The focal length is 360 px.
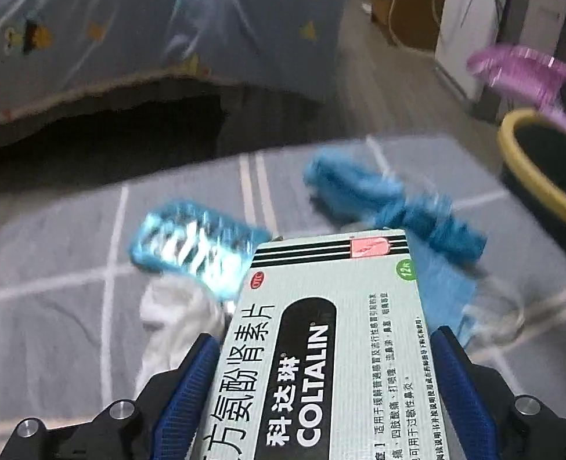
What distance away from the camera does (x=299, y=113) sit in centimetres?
73.2

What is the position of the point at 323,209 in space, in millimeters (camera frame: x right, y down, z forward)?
(33, -17, 293)

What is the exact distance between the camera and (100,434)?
6.4 cm

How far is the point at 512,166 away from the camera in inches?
11.73

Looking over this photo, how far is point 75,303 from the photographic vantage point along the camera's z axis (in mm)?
234

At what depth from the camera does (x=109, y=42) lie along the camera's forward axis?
543 mm

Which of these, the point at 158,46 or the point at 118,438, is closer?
the point at 118,438

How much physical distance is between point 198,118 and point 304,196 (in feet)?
2.21

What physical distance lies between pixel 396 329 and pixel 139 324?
180mm

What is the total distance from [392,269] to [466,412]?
0.07 metres

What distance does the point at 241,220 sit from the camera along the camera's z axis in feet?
0.95

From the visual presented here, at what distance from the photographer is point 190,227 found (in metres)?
0.27

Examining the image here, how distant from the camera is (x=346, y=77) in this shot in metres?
1.07

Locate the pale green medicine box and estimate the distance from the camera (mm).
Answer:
(326, 373), 101 mm

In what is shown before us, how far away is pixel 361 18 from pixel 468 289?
6.594 feet

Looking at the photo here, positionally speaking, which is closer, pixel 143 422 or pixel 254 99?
pixel 143 422

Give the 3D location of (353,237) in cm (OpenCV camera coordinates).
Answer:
(3.1, 0.3, 15.8)

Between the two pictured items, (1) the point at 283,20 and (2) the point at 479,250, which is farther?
(1) the point at 283,20
